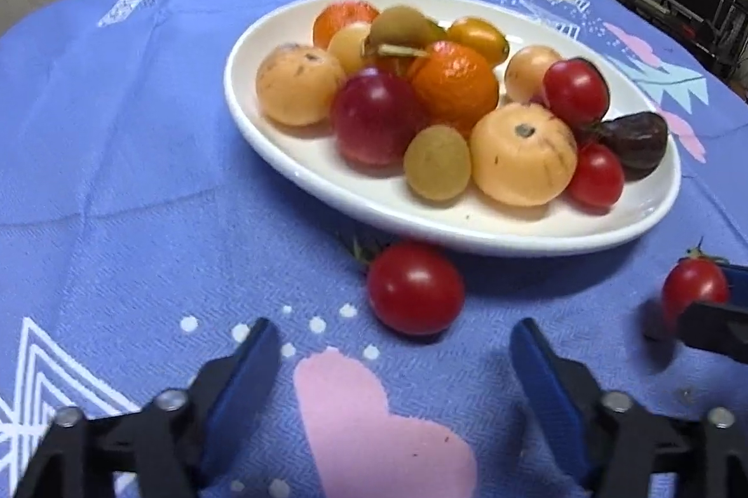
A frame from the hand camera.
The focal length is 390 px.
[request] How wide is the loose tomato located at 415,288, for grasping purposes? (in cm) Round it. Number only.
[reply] 3
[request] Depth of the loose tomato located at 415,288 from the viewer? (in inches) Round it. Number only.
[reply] 5
